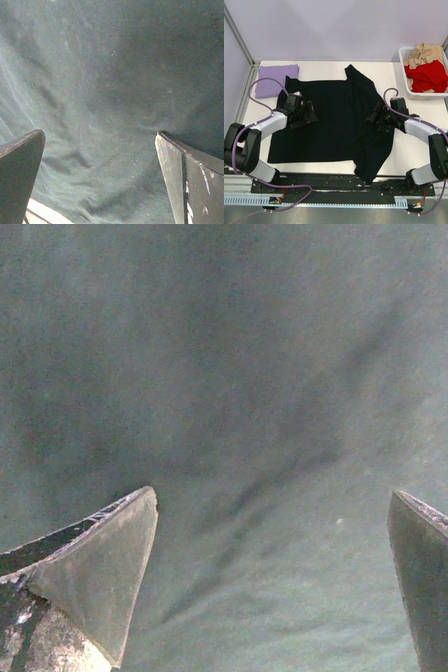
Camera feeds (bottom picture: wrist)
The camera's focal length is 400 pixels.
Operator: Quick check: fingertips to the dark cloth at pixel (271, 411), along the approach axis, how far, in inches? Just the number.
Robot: 1.2
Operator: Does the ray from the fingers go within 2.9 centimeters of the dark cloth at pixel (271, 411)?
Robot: Yes.
